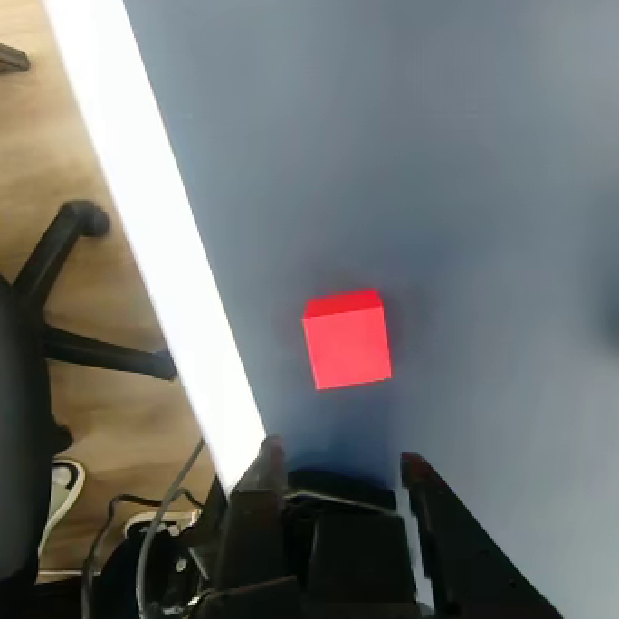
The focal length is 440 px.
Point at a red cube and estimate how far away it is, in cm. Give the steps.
Position in the image: (344, 328)
Endpoints: (308, 345), (386, 333)
Span in pixels = sqrt((386 - 308)^2 + (345 - 333)^2) = 79 px
Actual span: about 3.2 cm
Depth = focal length * actual span / span in pixels = 440 * 3.2 / 79 = 17.8 cm
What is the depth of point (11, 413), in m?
0.532
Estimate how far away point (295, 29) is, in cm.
17.8
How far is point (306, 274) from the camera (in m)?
0.200
